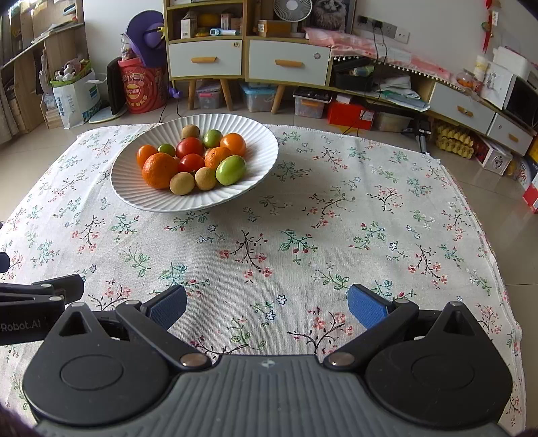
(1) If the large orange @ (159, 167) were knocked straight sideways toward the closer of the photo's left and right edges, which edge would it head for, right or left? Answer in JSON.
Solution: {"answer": "left"}
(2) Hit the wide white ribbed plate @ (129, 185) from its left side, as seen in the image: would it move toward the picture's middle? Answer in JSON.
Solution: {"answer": "yes"}
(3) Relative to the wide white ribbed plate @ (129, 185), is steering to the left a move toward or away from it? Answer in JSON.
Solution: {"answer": "toward"}
